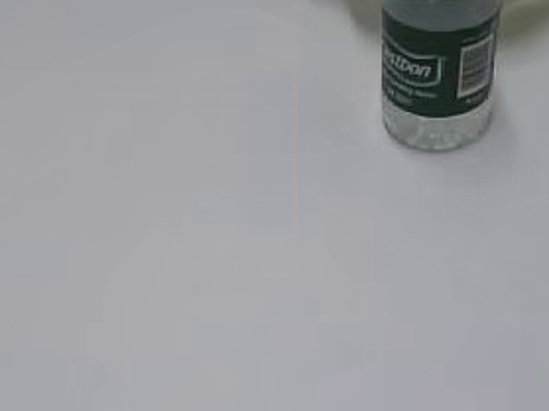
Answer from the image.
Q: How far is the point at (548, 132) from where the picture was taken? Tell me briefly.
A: Approximately 510 mm.
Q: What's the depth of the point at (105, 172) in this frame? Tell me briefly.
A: 514 mm or so.
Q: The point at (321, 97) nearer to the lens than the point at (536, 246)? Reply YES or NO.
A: NO
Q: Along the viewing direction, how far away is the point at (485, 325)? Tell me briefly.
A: Roughly 424 mm from the viewpoint.
